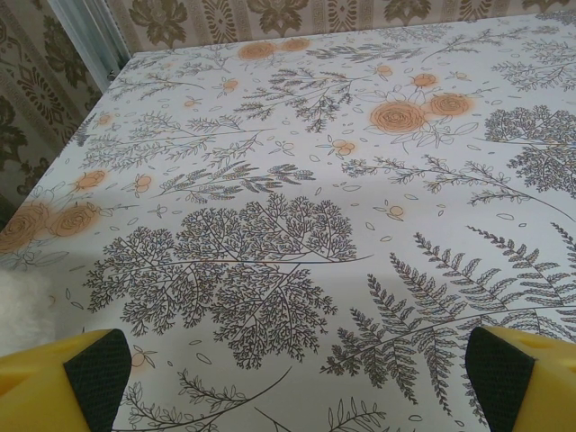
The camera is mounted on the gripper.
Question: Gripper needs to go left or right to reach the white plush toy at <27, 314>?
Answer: To center on the white plush toy at <27, 314>, the arm must translate left.

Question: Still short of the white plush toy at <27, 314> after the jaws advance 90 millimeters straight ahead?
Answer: No

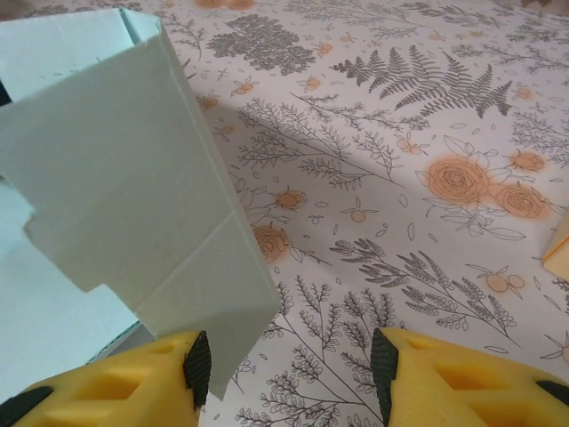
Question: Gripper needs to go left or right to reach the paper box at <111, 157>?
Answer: To center on the paper box at <111, 157>, the arm must translate left.

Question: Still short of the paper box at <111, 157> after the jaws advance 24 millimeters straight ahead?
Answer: No

